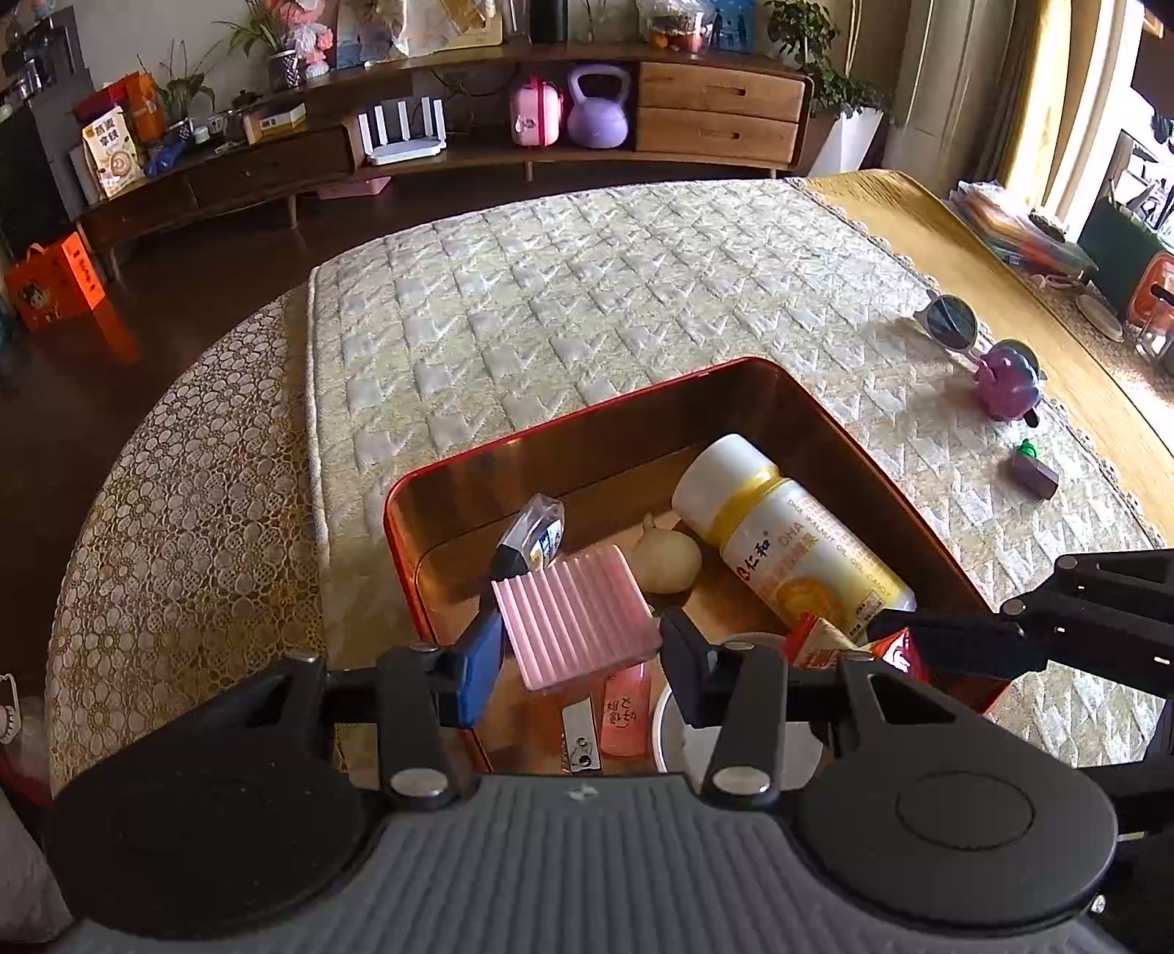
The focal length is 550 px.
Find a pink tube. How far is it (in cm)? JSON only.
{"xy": [624, 708], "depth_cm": 18.3}
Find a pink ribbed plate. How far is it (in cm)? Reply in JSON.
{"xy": [573, 616], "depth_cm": 14.7}
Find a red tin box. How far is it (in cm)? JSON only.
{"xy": [590, 416], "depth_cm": 21.7}
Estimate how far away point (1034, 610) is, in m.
0.111
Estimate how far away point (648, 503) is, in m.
0.255
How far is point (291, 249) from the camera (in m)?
1.371
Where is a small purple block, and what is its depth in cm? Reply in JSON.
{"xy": [1032, 473], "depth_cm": 26.3}
